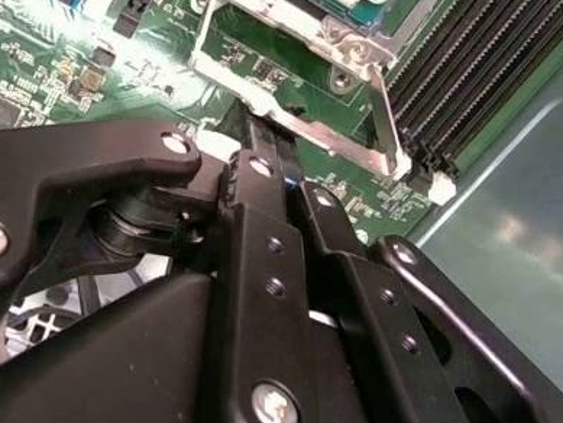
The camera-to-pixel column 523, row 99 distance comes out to twenty-one centimetres.
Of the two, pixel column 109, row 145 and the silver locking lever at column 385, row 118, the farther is the silver locking lever at column 385, row 118.
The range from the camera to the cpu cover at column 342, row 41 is nineteen centimetres.
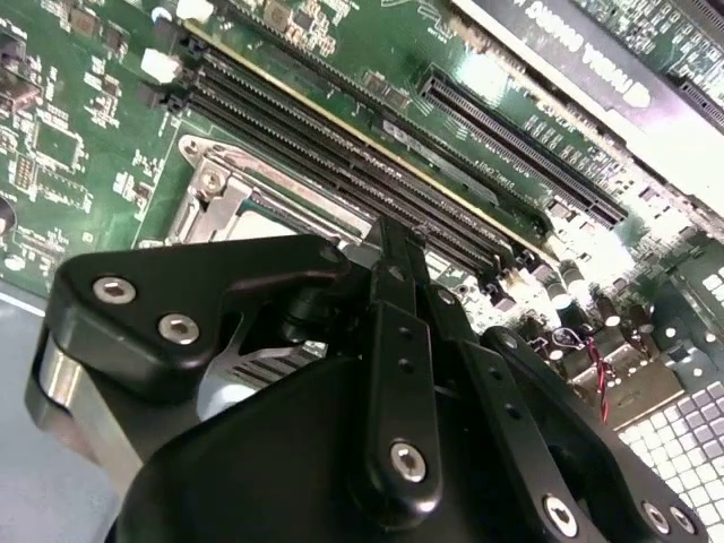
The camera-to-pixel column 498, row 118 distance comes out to fourteen centimetres.
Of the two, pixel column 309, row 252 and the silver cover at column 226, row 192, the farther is the silver cover at column 226, row 192.
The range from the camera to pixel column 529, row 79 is eight centimetres.
